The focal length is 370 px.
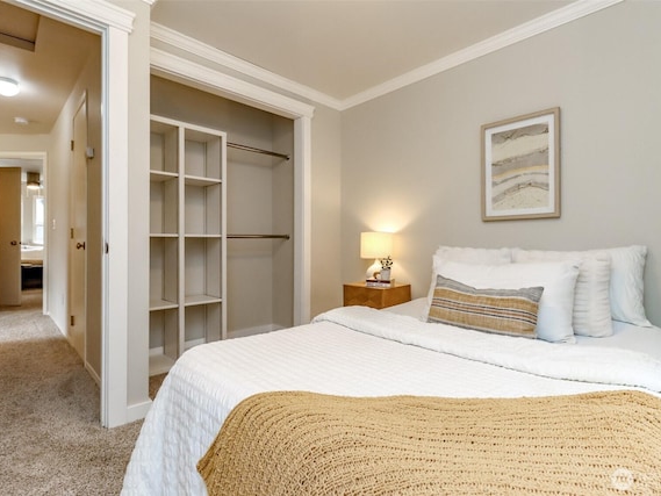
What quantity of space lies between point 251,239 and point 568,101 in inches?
120

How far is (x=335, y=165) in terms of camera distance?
3847mm

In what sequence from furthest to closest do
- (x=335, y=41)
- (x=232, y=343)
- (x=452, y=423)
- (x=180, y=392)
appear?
(x=335, y=41)
(x=232, y=343)
(x=180, y=392)
(x=452, y=423)

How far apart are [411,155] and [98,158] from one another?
7.88 ft

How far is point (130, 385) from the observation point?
7.27 feet

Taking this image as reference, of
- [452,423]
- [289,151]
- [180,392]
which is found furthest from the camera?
[289,151]

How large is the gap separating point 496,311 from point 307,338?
2.88 feet

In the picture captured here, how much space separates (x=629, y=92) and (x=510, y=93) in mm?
708

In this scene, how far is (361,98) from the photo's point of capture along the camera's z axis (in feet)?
11.9

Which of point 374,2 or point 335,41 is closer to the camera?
point 374,2

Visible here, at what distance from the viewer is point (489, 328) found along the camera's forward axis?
1.67 metres

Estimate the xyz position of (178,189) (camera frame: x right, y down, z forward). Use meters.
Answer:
(-1.21, -0.46, 3.01)

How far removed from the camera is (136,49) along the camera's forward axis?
86.9 inches

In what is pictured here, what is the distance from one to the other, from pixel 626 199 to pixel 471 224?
38.1 inches

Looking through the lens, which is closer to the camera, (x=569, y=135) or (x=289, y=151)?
(x=569, y=135)

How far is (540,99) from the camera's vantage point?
2.42 metres

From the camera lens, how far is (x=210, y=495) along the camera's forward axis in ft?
3.17

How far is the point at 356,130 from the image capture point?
3.72 m

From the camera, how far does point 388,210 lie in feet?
11.1

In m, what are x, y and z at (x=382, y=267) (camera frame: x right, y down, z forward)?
(0.46, 0.17, 3.20)

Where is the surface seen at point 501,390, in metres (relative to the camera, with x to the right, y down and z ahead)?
(0.51, 0.42, 1.07)

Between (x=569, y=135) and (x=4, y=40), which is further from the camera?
(x=4, y=40)

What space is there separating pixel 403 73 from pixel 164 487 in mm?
3268
